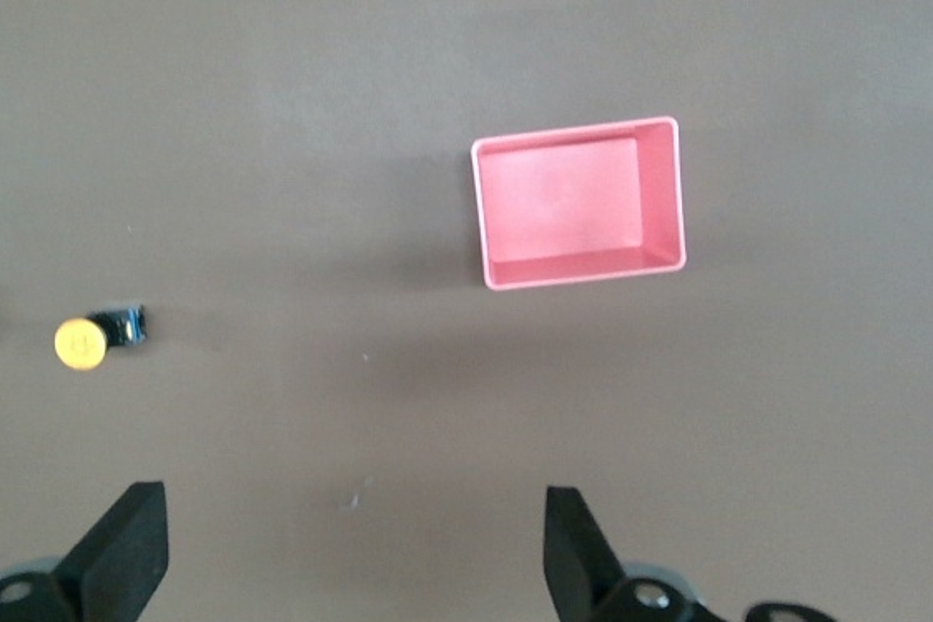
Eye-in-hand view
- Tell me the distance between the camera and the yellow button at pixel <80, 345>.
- 488 mm
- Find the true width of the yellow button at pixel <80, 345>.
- 39 mm
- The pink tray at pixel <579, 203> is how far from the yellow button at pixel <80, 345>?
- 407 mm
